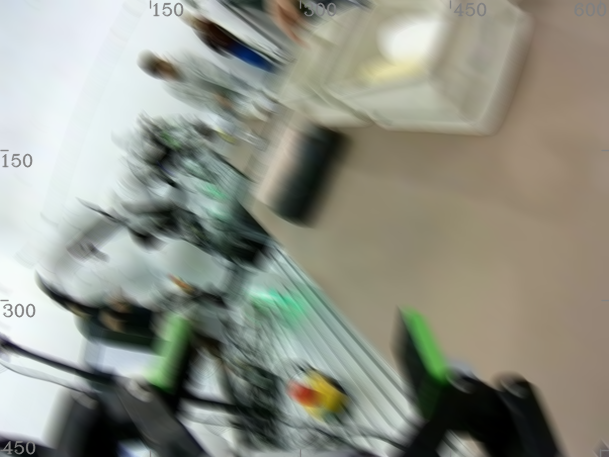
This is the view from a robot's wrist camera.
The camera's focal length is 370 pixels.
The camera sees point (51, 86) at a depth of 3.96 m.
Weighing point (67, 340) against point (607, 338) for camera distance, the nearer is point (607, 338).
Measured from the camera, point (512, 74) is 0.40 m away.
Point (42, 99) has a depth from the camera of 3.95 m.
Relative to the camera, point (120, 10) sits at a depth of 4.15 m.
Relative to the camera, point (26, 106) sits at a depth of 3.86 m.
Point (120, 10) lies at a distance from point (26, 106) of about 1.91 m.
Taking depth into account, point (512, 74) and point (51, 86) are 5.50 m apart.
